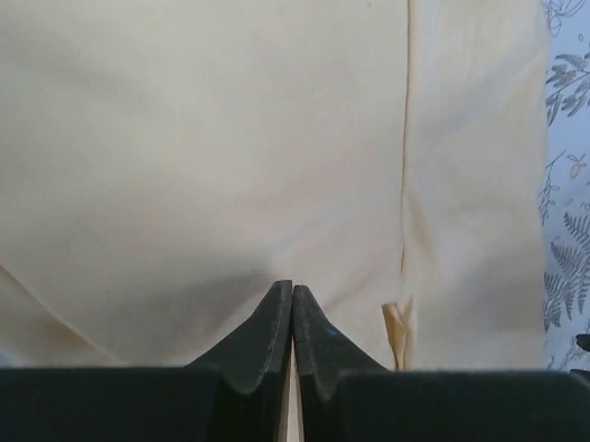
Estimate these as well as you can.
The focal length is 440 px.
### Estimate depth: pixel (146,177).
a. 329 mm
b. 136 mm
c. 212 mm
b

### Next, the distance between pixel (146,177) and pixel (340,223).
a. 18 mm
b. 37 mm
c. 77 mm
c

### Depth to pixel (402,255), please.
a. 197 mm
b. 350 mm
a

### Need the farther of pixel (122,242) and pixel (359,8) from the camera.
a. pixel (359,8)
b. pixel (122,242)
a

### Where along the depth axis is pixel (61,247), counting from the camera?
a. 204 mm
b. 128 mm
b

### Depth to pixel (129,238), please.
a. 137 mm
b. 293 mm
a

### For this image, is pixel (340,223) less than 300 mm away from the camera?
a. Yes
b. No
a

